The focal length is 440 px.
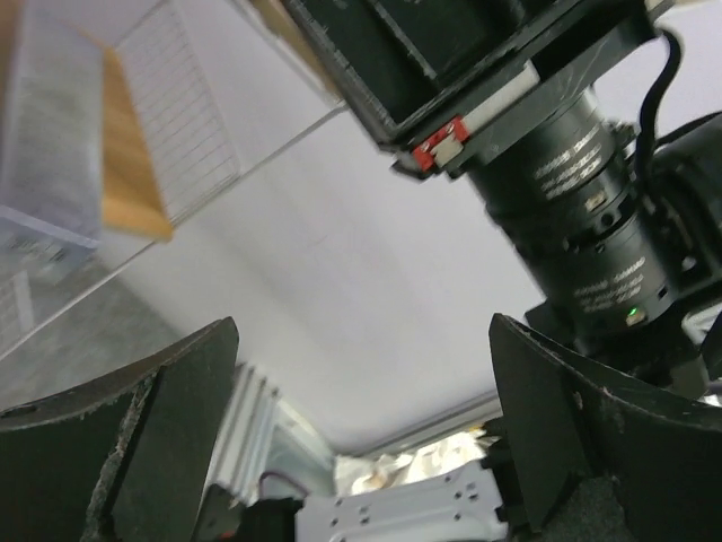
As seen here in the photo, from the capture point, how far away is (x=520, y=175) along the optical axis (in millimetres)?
165

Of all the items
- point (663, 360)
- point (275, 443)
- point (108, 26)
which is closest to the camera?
point (663, 360)

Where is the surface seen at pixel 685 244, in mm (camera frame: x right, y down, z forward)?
(134, -12, 185)

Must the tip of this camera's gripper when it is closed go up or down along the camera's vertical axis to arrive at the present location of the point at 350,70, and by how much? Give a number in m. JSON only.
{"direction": "up", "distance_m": 0.086}

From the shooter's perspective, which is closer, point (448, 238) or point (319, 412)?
point (448, 238)

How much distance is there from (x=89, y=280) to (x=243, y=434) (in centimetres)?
29.3

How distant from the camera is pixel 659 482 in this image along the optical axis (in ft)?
0.208

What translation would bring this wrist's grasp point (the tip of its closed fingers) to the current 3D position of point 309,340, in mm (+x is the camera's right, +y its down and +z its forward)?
(-90, 89, 549)

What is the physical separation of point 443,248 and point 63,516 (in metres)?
0.576

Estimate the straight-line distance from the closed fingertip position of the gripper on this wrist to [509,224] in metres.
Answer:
0.079

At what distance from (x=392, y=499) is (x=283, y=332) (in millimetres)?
333

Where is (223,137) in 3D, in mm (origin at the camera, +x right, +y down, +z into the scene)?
(-105, -99, 322)

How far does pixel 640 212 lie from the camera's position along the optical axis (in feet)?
0.575

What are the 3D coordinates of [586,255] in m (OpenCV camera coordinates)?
(0.088, -0.007, 0.177)

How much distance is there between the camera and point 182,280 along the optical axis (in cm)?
62.9

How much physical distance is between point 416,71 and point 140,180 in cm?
24.4

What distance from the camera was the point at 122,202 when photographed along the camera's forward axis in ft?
0.937

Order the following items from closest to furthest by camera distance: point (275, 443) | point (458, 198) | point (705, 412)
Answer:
point (705, 412) < point (458, 198) < point (275, 443)

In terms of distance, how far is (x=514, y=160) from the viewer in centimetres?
16.2

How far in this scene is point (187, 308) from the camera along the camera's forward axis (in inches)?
25.23

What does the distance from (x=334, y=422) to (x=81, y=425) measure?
30.16 inches

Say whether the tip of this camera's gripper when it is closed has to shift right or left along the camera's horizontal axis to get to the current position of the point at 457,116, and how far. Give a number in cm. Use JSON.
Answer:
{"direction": "right", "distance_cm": 3.0}

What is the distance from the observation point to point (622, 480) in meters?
0.072

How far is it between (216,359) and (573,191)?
0.452ft

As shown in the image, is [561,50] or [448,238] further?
[448,238]

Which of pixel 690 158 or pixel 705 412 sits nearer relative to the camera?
pixel 705 412

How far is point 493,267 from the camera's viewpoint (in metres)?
0.631
